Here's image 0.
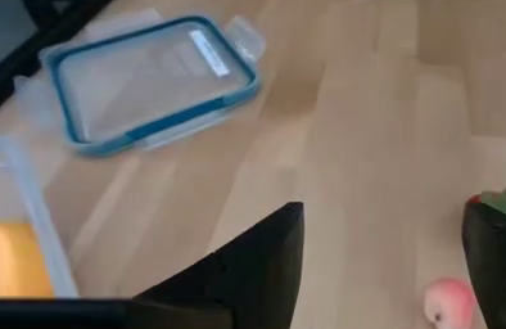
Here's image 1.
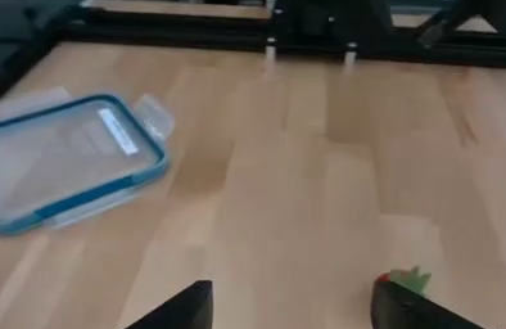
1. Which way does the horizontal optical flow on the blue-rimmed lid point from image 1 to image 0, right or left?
right
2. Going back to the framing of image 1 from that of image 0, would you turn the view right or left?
right
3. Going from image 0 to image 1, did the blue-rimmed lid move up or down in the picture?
down
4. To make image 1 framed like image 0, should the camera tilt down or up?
down
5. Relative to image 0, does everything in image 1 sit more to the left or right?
left
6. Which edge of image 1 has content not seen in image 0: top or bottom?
top
